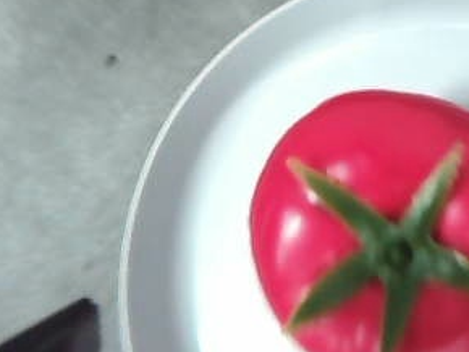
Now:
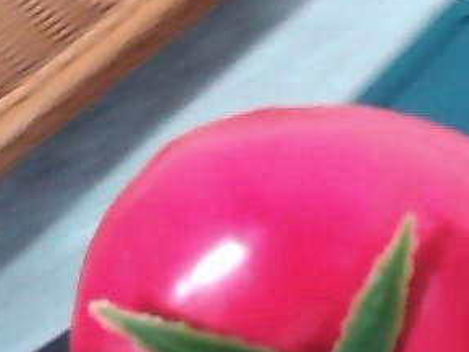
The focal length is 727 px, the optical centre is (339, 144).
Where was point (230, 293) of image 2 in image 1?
moved
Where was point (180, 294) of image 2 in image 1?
moved
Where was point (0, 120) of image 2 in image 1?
out of view
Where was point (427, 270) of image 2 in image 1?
moved
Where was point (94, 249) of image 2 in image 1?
moved
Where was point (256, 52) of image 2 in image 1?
out of view
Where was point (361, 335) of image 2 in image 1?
moved
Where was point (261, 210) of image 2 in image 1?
moved
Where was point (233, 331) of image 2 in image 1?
moved
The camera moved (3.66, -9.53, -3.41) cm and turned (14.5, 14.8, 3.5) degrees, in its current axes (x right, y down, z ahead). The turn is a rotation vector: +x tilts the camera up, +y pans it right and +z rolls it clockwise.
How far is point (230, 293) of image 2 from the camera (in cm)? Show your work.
Same point in image 1: it moved, so can't triangulate
Depth ≈ 7.9 cm
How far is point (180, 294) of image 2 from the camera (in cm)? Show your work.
Same point in image 1: it moved, so can't triangulate
Depth ≈ 8.1 cm
